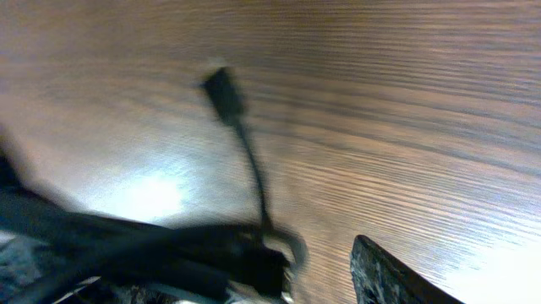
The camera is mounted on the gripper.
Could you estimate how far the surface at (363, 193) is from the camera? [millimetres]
Looks like 153 millimetres.

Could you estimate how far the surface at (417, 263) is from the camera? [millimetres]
Looks like 146 millimetres.

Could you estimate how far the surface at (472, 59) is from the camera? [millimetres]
Looks like 121 millimetres.

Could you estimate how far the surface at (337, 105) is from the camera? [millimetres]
Looks like 152 millimetres.

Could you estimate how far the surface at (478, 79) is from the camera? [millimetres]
Looks like 121 millimetres.

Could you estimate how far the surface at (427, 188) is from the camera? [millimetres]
Looks like 138 millimetres.

